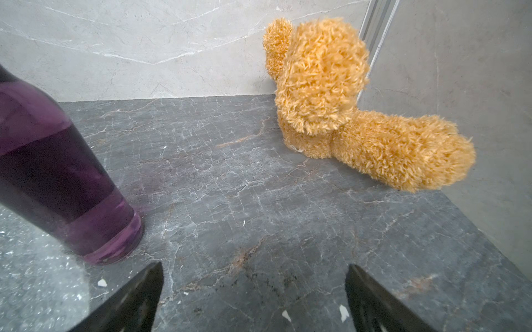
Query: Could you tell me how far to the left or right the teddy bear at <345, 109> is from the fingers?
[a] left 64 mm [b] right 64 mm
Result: [b]
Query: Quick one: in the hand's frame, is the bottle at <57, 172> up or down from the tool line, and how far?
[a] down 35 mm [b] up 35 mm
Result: [b]
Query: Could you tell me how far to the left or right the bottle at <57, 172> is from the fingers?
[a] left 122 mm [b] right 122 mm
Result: [a]
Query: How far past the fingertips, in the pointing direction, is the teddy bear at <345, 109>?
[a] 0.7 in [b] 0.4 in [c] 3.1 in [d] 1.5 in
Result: [c]
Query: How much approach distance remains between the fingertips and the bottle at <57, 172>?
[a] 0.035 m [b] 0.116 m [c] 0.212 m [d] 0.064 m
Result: [a]
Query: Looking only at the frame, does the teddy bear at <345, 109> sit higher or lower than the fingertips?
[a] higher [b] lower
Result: [a]
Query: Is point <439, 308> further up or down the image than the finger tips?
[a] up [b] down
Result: [b]
